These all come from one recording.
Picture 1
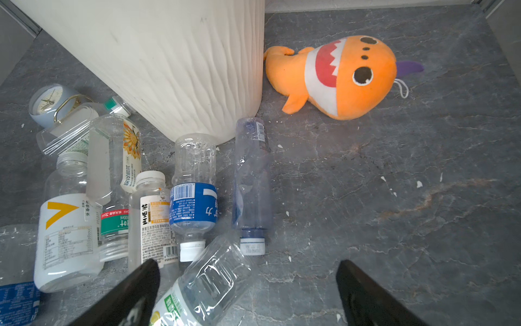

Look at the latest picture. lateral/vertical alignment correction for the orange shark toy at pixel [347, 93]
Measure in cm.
13.6 to the right, 5.6 up

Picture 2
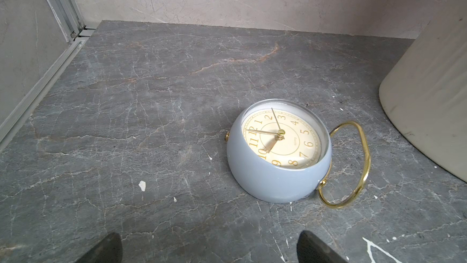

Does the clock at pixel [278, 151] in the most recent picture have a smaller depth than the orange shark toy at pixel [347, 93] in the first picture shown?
yes

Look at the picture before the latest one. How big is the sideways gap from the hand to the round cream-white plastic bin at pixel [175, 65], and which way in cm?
6.6 to the left

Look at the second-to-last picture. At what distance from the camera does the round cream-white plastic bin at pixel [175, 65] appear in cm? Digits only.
17.0

